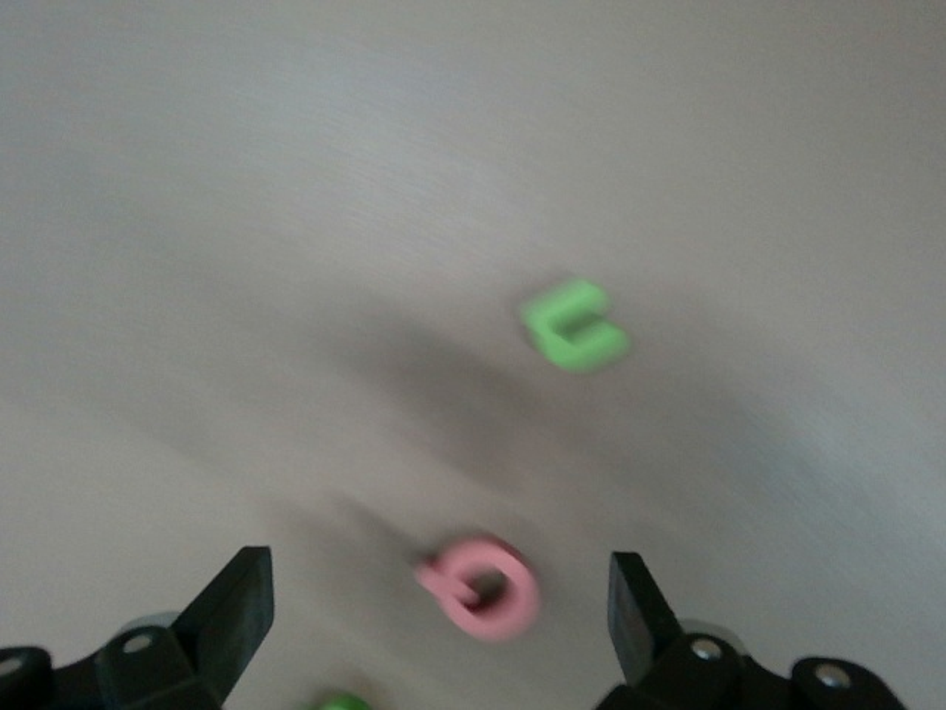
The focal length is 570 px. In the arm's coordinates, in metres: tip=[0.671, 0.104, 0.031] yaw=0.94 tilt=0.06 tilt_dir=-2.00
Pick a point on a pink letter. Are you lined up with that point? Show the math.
Pink letter: at (481, 586)
Going straight down, the gripper lands at: (454, 530)
Error right in the image ≈ 0.009 m
Error up in the image ≈ -0.021 m
Image right, in the arm's axes = (cos(yaw), sin(yaw)) = (cos(0.94), sin(0.94)) = (0.590, 0.808)
Image up, in the arm's axes = (-sin(yaw), cos(yaw)) = (-0.808, 0.590)
Move = error right × image right + error up × image up = 0.009 × (0.590, 0.808) + (-0.021) × (-0.808, 0.590) = (0.022, -0.005) m
New position = tip + move = (0.671, 0.104) + (0.022, -0.005) = (0.693, 0.099) m
Distance to move = √(0.022² + (-0.005)²) = 0.023 m
Lined up (within 0.02 m)? 0.023 ≥ 0.02, so no
